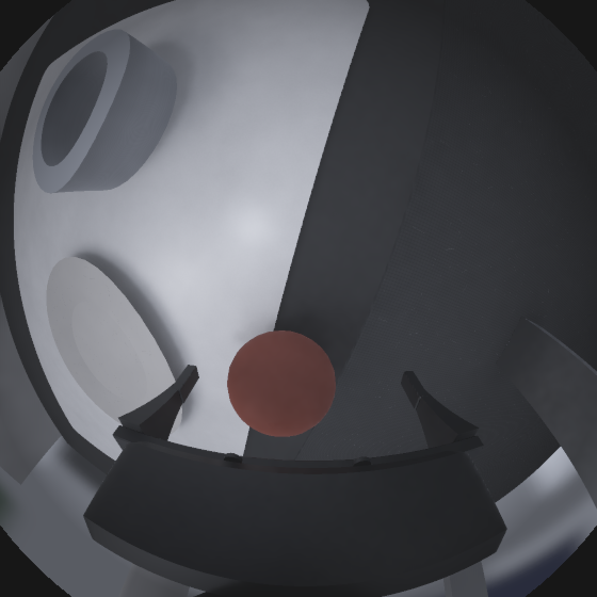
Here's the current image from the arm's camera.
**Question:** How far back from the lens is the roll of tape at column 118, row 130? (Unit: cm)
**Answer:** 7.0

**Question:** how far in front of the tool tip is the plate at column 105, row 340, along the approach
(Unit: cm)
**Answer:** 4.6

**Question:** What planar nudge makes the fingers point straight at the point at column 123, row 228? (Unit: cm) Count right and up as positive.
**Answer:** -12.3, 7.6

